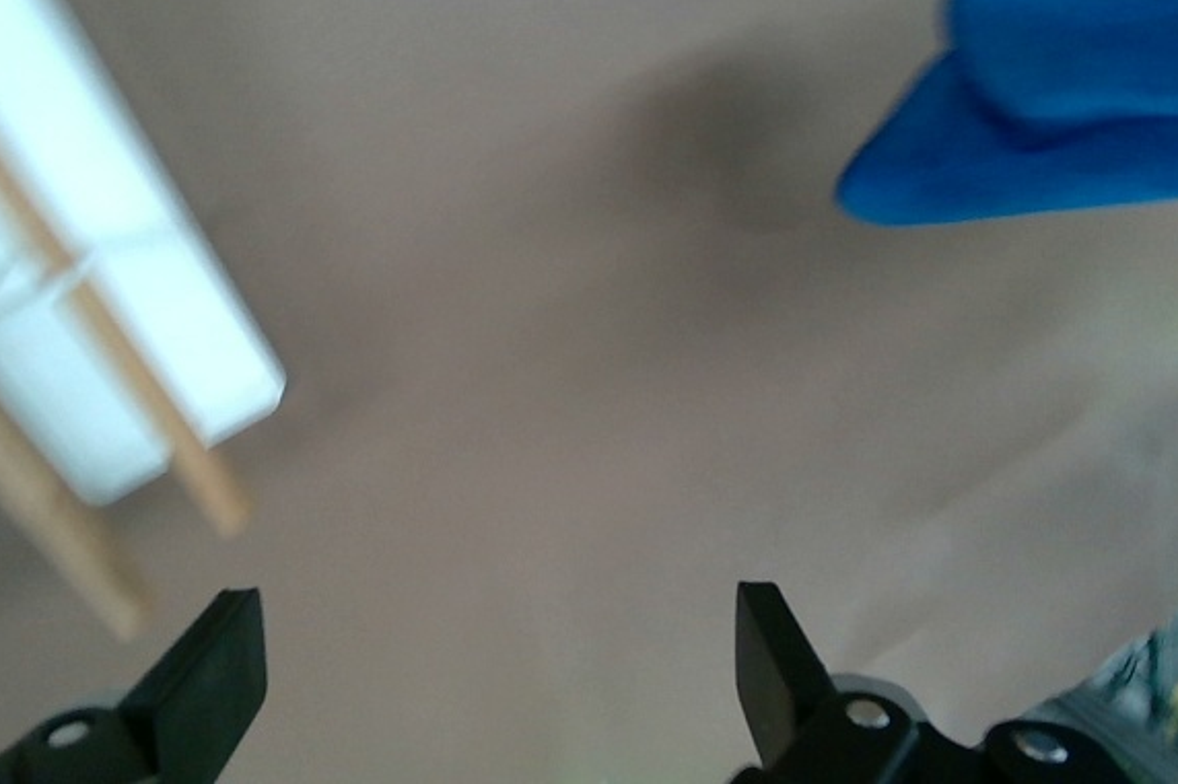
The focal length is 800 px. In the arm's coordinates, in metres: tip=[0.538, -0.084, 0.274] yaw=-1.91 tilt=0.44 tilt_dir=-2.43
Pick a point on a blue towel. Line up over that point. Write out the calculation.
Blue towel: pixel (1063, 103)
Going straight down, the gripper lands at: (329, 273)
Gap right in the picture ≈ 0.269 m
Gap up in the picture ≈ 0.085 m
Picture right, in the arm's axes = (cos(yaw), sin(yaw)) = (cos(-1.91), sin(-1.91)) = (-0.333, -0.943)
Picture up, in the arm's axes = (-sin(yaw), cos(yaw)) = (0.943, -0.333)
Move = gap right × picture right + gap up × picture up = 0.269 × (-0.333, -0.943) + 0.085 × (0.943, -0.333) = (-0.009, -0.282) m
Goal = tip + move = (0.538, -0.084) + (-0.009, -0.282) = (0.529, -0.366) m
Length of the move = √((-0.009)² + (-0.282)²) = 0.282 m
Lined up to begin with (within 0.02 m)? 0.282 ≥ 0.02, so no
